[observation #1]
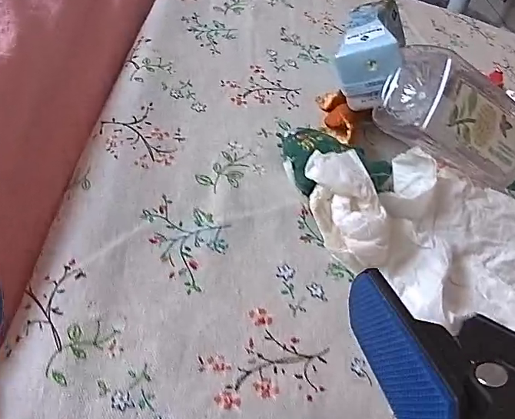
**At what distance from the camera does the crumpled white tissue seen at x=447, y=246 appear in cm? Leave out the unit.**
25.9

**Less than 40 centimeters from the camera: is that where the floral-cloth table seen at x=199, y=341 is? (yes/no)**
Yes

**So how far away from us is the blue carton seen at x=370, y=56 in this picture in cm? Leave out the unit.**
28.9

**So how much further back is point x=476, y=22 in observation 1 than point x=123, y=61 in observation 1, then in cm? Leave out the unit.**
20.6

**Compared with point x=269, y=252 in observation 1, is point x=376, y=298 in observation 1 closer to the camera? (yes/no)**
Yes

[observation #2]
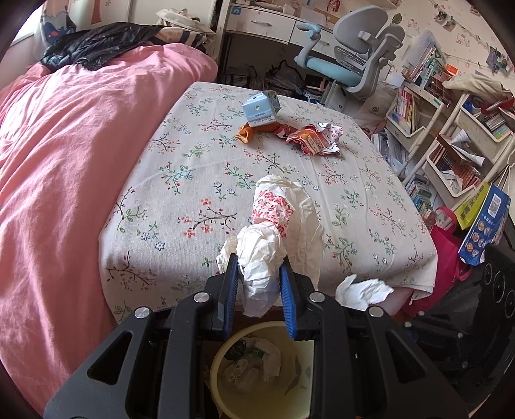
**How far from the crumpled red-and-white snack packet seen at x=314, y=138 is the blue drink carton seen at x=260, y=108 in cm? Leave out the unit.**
11.2

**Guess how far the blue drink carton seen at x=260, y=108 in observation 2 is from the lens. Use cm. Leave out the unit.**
28.1

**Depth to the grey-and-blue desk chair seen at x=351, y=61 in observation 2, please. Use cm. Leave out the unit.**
66.8

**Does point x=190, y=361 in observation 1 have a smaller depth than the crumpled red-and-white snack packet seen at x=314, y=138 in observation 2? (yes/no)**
Yes

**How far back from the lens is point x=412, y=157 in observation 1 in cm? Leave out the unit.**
26.1

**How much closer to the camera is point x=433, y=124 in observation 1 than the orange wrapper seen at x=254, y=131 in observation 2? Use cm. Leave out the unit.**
6.7

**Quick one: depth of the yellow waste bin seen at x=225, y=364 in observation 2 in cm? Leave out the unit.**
39.5

